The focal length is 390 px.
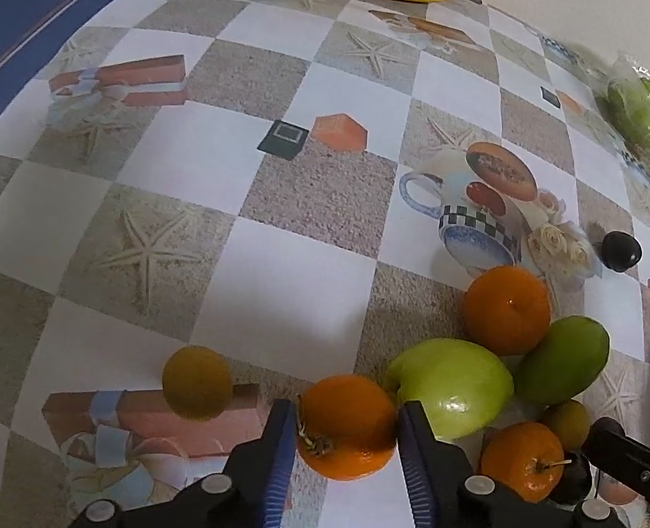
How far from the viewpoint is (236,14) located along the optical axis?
0.24m

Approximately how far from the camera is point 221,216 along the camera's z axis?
17.2cm

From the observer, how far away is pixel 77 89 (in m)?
0.19

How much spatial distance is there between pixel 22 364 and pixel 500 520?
176 millimetres

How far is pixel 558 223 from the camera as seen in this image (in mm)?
217

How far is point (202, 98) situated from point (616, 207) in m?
0.30

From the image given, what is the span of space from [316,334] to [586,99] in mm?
366

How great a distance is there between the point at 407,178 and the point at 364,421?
133mm

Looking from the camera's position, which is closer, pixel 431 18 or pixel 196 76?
pixel 196 76

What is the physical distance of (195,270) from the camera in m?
0.16

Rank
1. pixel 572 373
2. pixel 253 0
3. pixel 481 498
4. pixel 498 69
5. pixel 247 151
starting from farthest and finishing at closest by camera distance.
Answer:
pixel 498 69
pixel 253 0
pixel 247 151
pixel 572 373
pixel 481 498

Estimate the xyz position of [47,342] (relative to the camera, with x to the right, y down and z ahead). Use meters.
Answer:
(-0.117, 0.029, 0.132)

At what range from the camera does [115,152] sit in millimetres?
175

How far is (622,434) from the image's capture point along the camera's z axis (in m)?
0.15

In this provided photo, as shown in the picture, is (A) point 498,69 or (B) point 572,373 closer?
(B) point 572,373

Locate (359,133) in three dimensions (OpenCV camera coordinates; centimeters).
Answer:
(1.9, -7.3, 20.8)

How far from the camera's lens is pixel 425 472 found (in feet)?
0.25

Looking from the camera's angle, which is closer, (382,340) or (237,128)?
(382,340)

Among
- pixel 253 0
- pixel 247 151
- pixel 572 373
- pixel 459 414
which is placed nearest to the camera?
pixel 459 414

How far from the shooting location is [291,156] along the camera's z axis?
192 mm

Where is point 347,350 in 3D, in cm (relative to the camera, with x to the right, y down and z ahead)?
(0.9, 3.5, 15.8)

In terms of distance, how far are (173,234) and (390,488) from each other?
0.14 meters

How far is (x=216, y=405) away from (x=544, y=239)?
19.9 centimetres
